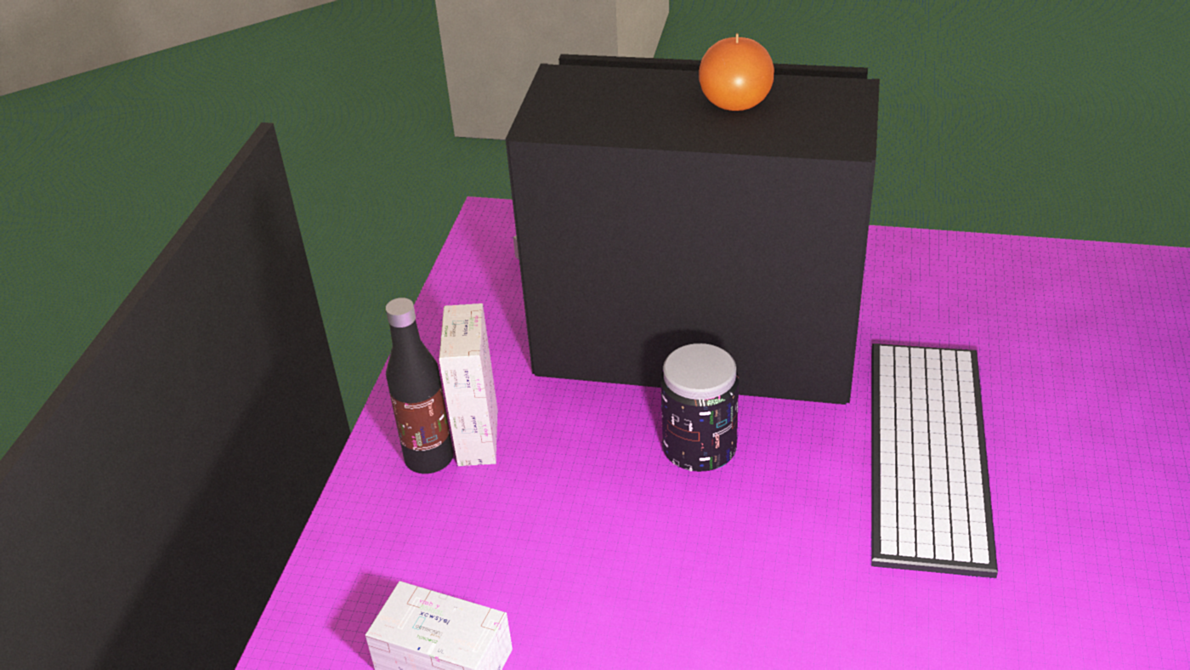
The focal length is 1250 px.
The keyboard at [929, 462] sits one hundred forty-four centimetres from the camera.
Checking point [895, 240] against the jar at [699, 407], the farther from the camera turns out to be point [895, 240].
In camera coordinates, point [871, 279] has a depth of one hundred seventy-three centimetres.
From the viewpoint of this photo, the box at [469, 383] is one hundred forty-one centimetres away.
